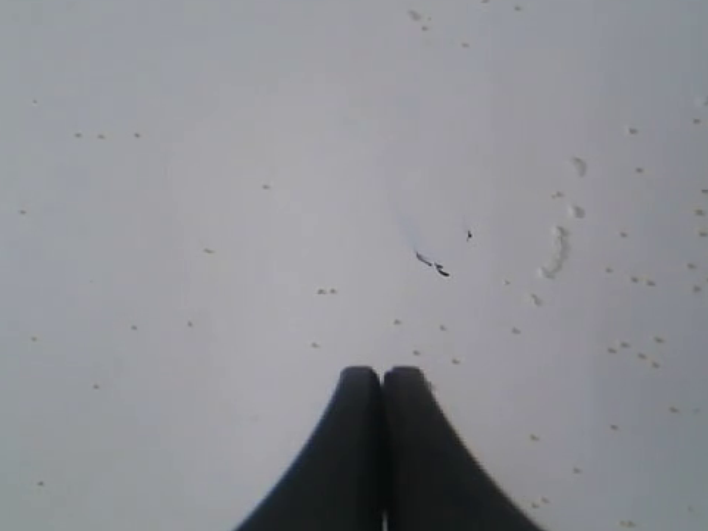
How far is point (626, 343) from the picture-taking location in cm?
24.2

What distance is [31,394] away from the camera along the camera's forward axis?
296 mm

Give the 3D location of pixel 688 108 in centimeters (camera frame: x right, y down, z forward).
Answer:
(11.0, -5.2, 23.6)

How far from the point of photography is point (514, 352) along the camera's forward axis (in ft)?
0.823

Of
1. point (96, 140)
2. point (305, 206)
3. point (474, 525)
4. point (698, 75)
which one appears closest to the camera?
point (474, 525)

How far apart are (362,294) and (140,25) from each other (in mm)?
137

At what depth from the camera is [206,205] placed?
27.7 centimetres

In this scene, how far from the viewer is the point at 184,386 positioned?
0.920 feet

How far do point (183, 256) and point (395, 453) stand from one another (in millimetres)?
205

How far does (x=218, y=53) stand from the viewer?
275 millimetres

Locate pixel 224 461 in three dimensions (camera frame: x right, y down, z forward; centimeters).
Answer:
(-4.8, 7.3, 27.7)

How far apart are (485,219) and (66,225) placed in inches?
6.48

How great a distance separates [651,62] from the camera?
0.238m

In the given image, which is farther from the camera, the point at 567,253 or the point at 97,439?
the point at 97,439

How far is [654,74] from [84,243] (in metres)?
0.220

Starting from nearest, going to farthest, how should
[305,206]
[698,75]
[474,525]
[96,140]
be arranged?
[474,525] → [698,75] → [305,206] → [96,140]

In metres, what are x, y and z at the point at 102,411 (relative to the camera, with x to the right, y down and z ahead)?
(-0.098, 0.056, 0.289)

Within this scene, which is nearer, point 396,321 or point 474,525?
point 474,525

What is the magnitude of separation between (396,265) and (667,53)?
116 millimetres

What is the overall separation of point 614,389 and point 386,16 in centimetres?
15.2

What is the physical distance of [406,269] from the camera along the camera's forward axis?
259mm

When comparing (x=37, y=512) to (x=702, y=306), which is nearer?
(x=702, y=306)

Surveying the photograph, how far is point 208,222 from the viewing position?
0.277 m
